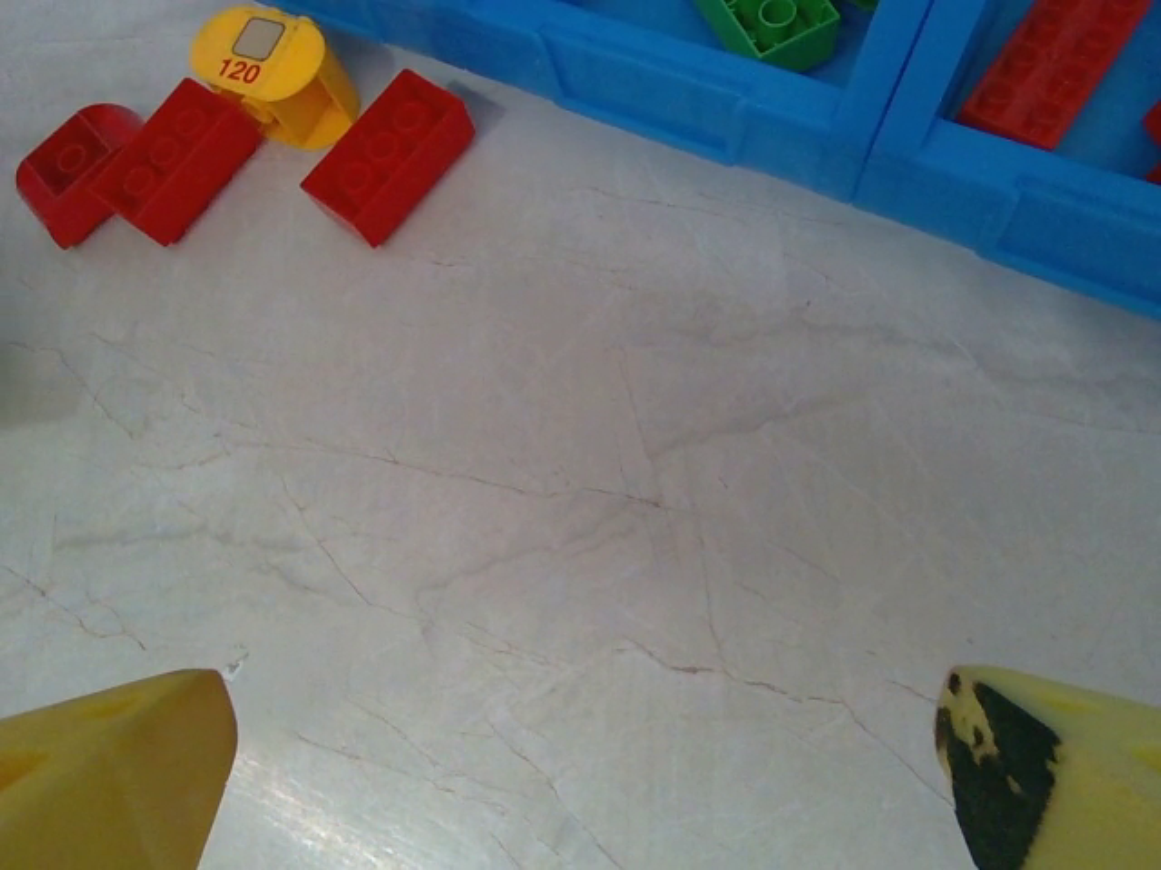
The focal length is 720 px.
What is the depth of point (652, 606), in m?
0.231
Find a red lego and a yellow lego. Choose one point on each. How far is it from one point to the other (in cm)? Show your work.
Red lego: pixel (418, 127), depth ≈ 27.1 cm
Yellow lego: pixel (263, 58), depth ≈ 28.2 cm
Offset across the image ≈ 7.2 cm
Depth offset = 28.2 - 27.1 = 1.1 cm
Distance = sqrt(offset across the image^2 + depth offset^2) = sqrt(7.2^2 + 1.1^2) = 7.3 cm
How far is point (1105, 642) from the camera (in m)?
0.206
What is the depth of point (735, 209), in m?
0.263
